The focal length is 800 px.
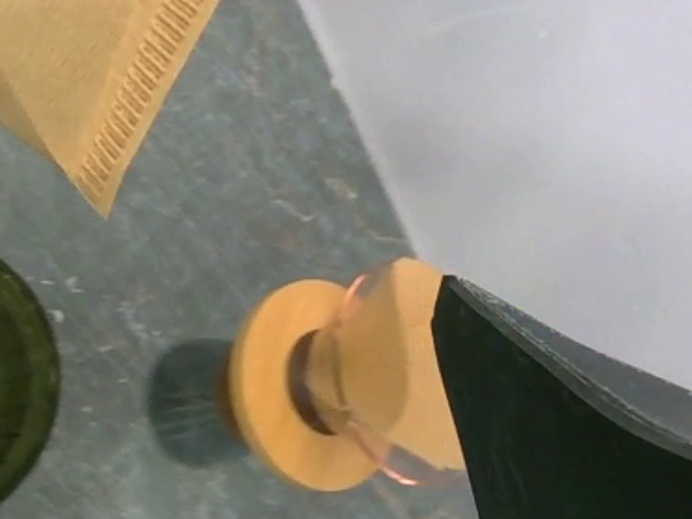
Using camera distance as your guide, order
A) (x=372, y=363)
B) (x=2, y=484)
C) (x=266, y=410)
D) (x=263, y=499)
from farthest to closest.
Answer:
(x=263, y=499)
(x=266, y=410)
(x=372, y=363)
(x=2, y=484)

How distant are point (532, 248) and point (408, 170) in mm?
131

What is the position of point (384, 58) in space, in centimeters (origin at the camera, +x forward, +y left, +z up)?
(72.7, -3.3, 18.2)

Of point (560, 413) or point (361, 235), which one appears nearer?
point (560, 413)

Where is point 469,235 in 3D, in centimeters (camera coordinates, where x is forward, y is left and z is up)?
(74.1, -10.7, 2.3)

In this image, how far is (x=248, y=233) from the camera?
641 millimetres

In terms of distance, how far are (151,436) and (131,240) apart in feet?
0.452

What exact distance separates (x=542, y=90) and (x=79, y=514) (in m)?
0.462

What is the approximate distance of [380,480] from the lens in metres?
0.679

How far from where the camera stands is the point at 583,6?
0.610m

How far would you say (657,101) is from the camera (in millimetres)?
605

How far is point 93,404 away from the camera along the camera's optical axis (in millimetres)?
520

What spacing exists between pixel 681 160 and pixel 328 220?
0.273 m

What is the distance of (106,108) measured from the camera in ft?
0.353

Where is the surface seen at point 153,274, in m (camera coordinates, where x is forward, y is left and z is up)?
(0.573, 0.140, -0.011)

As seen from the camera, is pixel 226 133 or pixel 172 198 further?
pixel 226 133

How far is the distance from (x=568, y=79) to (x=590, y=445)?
0.583 meters

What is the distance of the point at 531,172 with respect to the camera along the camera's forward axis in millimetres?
683

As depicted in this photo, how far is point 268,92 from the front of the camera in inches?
27.31

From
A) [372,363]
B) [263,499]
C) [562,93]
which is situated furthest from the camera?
[562,93]

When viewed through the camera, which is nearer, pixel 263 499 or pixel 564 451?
pixel 564 451

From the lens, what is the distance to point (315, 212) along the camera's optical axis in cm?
69.8

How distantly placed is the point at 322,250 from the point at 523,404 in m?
0.582
